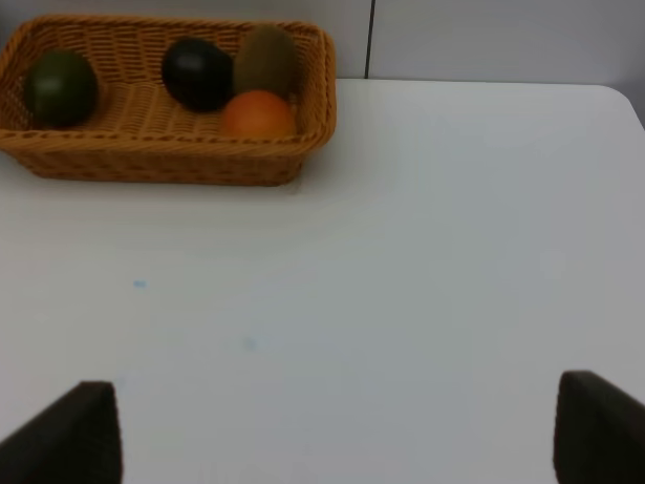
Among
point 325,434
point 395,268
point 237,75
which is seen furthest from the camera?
point 237,75

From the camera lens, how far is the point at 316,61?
62.8 centimetres

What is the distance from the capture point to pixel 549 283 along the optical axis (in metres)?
0.504

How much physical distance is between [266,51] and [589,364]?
1.271 ft

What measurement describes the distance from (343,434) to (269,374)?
0.215ft

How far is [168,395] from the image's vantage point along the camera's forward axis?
419 mm

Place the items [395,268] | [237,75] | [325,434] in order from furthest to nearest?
[237,75]
[395,268]
[325,434]

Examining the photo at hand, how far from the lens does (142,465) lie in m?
0.386

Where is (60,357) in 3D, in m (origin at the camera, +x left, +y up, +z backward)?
(0.178, -0.078, -0.435)

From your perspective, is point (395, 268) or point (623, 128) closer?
point (395, 268)

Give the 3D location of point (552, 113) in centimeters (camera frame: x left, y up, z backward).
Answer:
(-23.8, 13.3, -67.0)

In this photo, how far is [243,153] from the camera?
20.17 inches

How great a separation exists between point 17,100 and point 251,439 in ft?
1.250

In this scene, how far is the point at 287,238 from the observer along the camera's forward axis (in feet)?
1.724

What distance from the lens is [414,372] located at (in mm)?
440

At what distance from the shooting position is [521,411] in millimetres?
424

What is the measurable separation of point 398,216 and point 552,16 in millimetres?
289

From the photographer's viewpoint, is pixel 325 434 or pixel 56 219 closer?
pixel 325 434

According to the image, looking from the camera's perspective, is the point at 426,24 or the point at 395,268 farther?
the point at 426,24

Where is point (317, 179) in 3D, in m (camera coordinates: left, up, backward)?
(0.005, 0.057, -0.580)

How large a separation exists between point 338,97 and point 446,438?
1.277 feet

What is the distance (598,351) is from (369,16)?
1.303ft

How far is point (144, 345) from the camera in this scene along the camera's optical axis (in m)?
0.446
